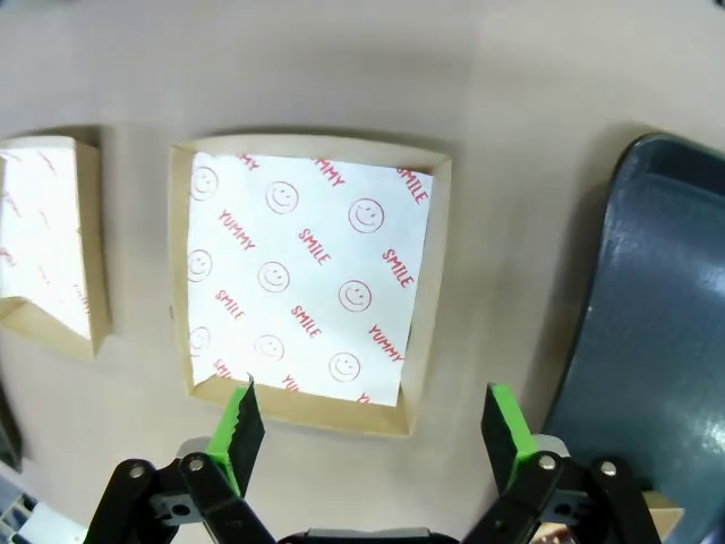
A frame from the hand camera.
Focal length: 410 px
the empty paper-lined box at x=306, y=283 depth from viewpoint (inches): 8.5
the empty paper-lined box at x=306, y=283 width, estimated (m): 0.139
